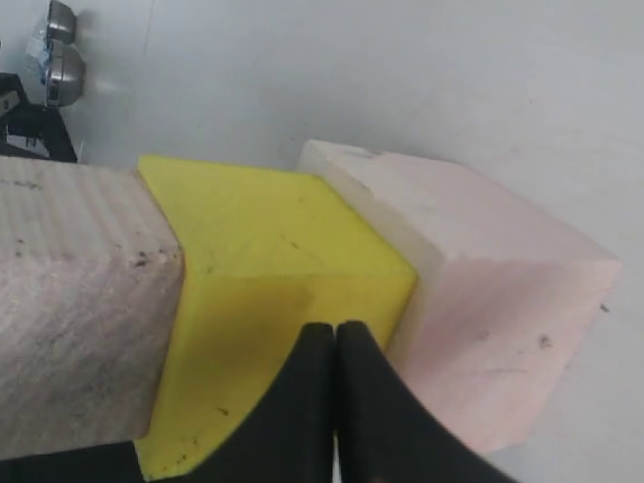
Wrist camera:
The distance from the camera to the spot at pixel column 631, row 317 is eighteen centimetres.
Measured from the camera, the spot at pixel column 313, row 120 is thirty-five centimetres away.
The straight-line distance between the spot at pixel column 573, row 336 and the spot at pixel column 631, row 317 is two centimetres.
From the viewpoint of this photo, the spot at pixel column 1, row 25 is one hundred eighty-four centimetres away.
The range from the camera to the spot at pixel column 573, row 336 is nineteen centimetres.
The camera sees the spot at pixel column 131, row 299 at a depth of twelve centimetres.
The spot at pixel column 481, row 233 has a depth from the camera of sixteen centimetres.
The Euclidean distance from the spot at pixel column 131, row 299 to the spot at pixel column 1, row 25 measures two hundred fourteen centimetres.
